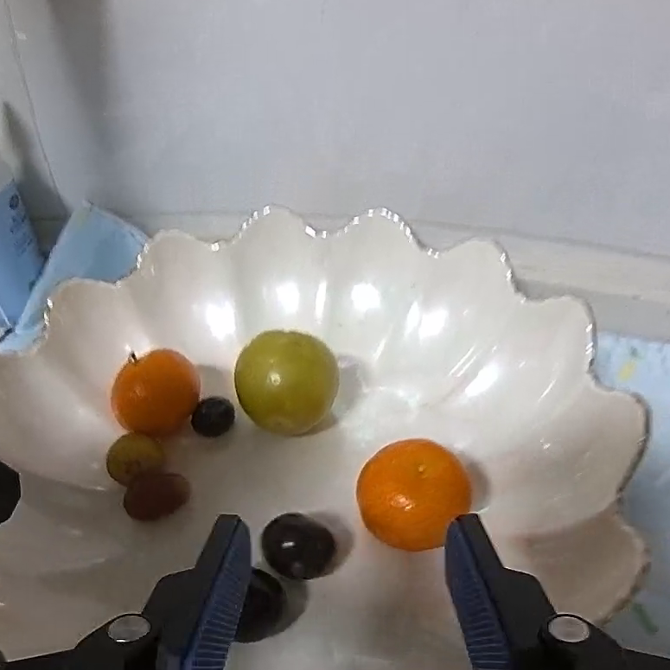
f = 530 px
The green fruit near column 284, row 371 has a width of 5 centimetres.
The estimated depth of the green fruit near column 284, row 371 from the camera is 23 centimetres.
